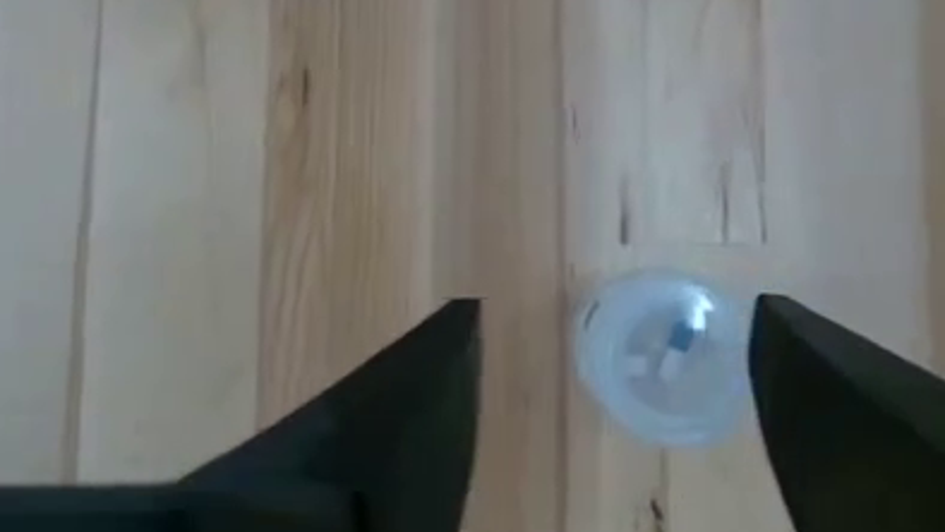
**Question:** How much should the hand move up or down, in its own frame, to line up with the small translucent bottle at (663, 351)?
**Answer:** Down: 5.2 cm

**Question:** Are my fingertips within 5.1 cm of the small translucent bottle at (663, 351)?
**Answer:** No

